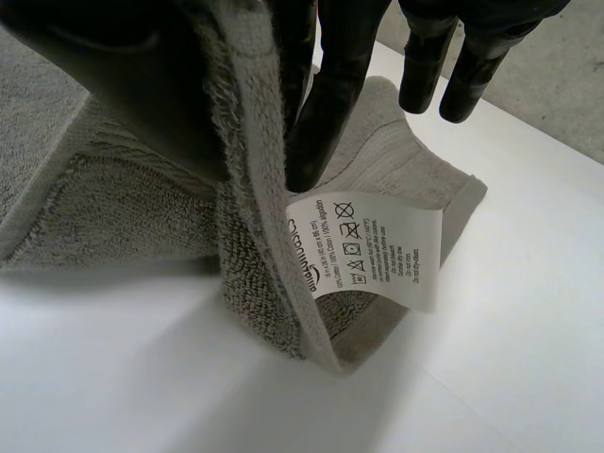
**Question:** When you look at this picture and think about how far things are from the camera, which would you say is nearer, the point at (150,405) or the point at (388,60)?
**Answer:** the point at (150,405)

**Question:** Which object lies further away from the lens, the point at (100,429) or the point at (578,138)?
**Answer:** the point at (578,138)

**Question:** What depth would a depth sensor at the camera report for the point at (97,327)? Measure in inches.
**Answer:** 9.2 inches

